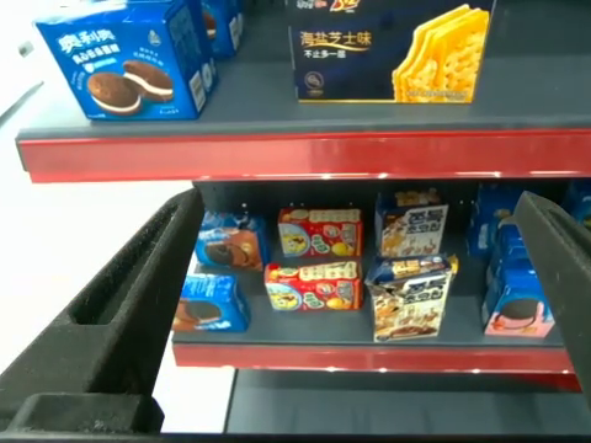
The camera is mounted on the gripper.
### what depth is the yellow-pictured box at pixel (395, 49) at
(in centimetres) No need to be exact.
~32 centimetres.

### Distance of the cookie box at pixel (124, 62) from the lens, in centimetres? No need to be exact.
~34 centimetres.

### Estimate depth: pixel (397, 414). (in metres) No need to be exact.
~0.85 metres.

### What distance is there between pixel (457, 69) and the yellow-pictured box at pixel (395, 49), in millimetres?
~54 millimetres.

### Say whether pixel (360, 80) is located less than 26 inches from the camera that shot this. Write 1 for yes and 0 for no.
1

